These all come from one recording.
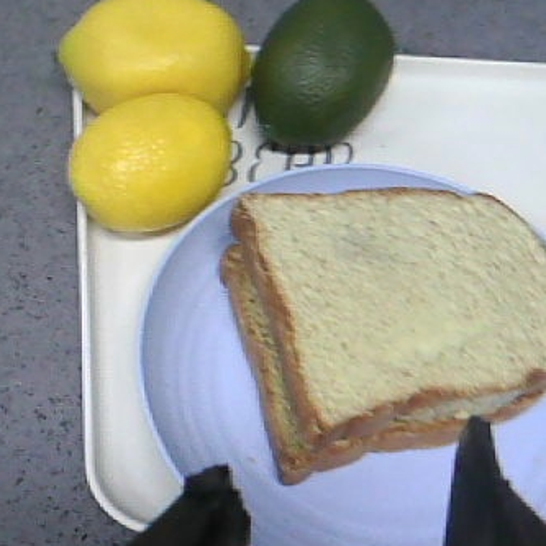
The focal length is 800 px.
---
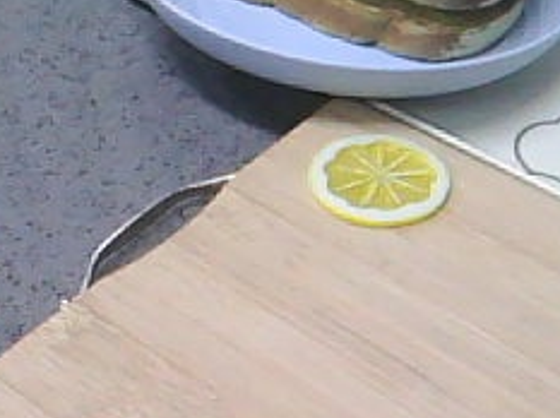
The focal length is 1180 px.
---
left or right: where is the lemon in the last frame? Right.
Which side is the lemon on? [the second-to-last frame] Left.
